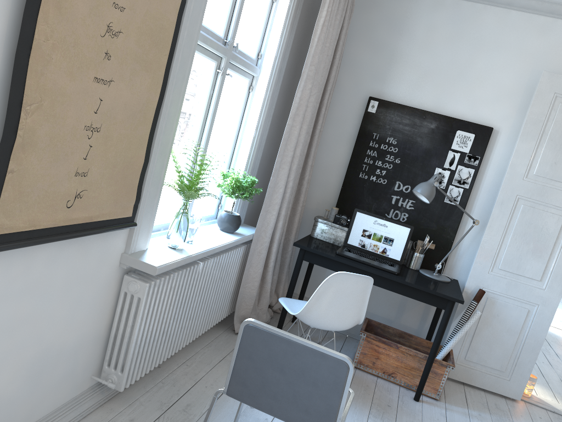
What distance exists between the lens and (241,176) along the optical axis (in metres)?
3.07

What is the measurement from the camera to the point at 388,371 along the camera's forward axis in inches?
134

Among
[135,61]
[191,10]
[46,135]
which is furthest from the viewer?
[191,10]

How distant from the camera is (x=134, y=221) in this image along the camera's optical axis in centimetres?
214

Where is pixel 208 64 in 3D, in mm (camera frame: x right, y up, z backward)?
(-390, 835, -2610)

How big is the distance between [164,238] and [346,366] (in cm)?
132

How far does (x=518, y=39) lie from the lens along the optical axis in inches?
139

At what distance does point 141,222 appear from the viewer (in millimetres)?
2185

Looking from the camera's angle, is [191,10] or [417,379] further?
[417,379]

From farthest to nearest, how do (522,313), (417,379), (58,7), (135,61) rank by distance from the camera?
(522,313) → (417,379) → (135,61) → (58,7)

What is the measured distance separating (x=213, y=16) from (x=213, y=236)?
1.22m

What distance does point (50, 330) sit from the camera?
6.08 ft

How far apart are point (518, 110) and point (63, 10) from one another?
3230 mm

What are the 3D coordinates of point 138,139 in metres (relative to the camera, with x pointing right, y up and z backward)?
(-0.57, 0.32, -1.93)

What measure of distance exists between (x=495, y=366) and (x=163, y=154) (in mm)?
2964

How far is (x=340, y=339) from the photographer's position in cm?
393

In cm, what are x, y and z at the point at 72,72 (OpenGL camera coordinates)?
(-64, 45, -149)

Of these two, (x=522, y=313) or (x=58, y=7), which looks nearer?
(x=58, y=7)

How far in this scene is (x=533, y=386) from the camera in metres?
3.80

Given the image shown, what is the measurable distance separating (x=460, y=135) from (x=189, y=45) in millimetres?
2334

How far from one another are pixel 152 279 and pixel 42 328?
55cm

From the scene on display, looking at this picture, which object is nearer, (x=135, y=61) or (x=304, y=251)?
(x=135, y=61)

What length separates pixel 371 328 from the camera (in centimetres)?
372
